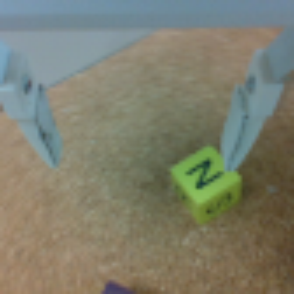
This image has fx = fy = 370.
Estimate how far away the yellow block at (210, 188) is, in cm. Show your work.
True size ≈ 4.0 cm
Endpoints: (190, 159), (224, 208)
Size in pixels = √((224 - 190)² + (208 - 159)²) = 60 px
Distance = focal length × true size / size in pixels = 370 × 4.0 / 60 = 24.7 cm
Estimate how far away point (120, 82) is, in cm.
35.6
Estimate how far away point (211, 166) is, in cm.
24.8
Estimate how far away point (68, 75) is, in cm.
37.0
